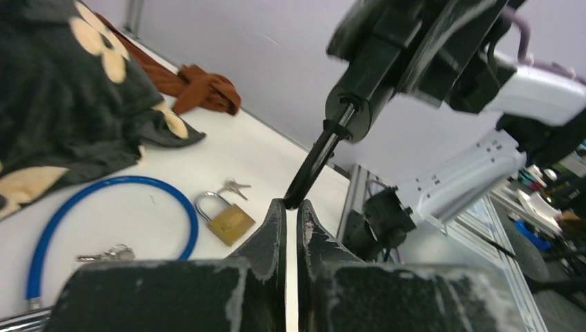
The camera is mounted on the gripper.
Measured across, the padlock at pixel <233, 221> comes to 55 mm.
